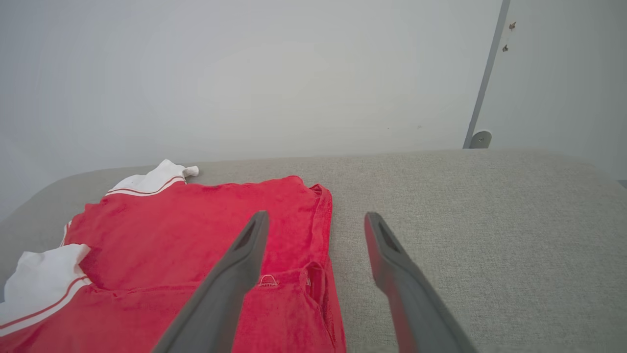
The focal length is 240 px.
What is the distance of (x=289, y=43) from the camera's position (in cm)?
45.1

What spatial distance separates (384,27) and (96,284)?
21.85 inches

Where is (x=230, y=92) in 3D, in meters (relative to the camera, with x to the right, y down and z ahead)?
(-0.183, -0.184, 0.532)

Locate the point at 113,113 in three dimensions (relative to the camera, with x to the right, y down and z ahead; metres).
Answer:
(-0.511, -0.161, 0.602)

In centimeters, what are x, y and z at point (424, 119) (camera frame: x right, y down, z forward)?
(24.0, -12.1, 51.8)

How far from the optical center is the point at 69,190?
50.7cm

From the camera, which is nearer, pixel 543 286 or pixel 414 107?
pixel 543 286

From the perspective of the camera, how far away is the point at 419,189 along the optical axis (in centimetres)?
31.3

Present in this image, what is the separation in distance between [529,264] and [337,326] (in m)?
0.190

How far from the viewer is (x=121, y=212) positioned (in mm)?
365

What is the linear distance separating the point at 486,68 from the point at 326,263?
1.559 feet

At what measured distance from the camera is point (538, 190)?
28.4cm

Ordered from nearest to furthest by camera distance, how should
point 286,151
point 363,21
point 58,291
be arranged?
point 58,291 < point 363,21 < point 286,151

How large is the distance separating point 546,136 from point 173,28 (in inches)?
32.22

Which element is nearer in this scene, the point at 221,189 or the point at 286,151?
the point at 221,189

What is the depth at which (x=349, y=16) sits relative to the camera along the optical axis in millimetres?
410

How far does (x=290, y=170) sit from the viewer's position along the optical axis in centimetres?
39.0

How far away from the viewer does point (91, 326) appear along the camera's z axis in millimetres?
222

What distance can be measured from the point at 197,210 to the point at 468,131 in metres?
0.555

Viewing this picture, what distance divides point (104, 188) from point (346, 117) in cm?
52.0

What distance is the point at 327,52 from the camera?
1.487 feet

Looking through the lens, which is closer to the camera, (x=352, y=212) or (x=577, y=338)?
(x=577, y=338)

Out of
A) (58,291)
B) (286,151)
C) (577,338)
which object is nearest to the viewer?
(577,338)
